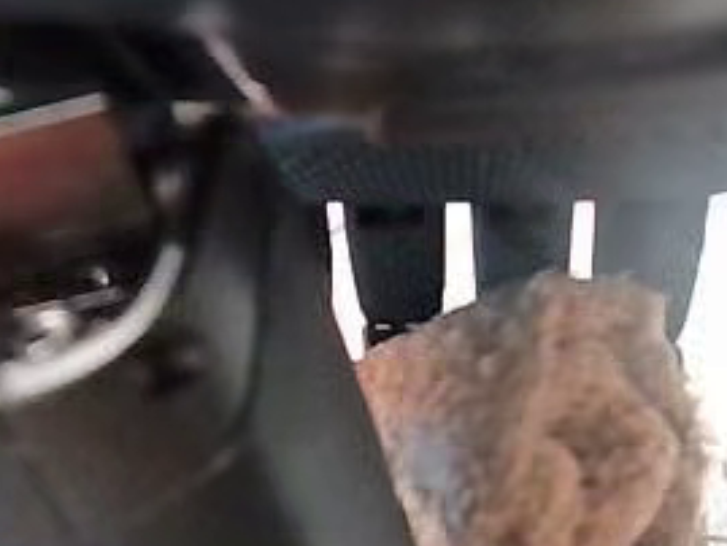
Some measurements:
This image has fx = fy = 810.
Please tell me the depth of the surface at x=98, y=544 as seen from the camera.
64 mm

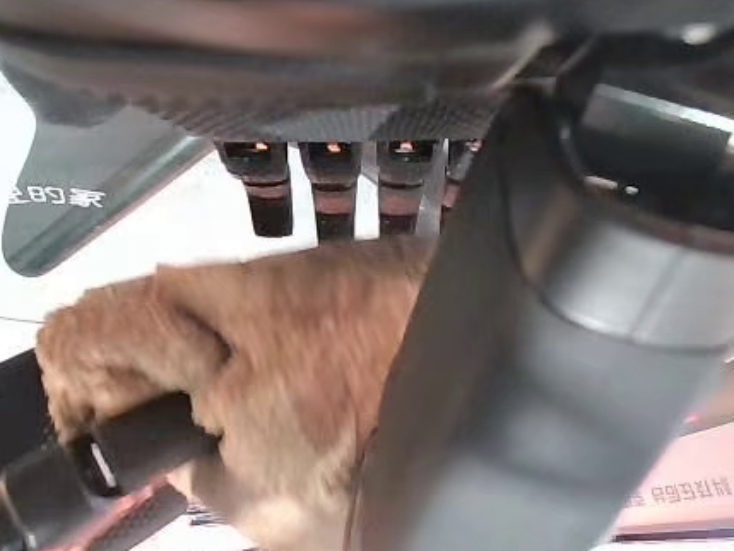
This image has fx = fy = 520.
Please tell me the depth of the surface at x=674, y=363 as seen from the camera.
59 mm

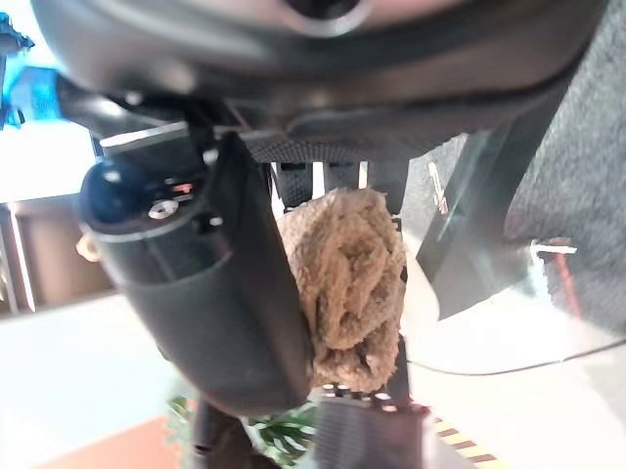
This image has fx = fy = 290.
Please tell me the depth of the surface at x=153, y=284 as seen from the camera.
63 mm

